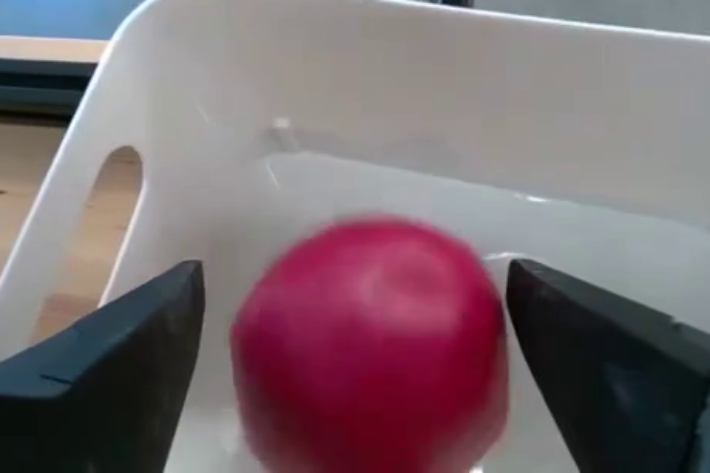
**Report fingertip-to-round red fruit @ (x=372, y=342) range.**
The distance separating the round red fruit @ (x=372, y=342) from the fingertips is 0.7 inches.

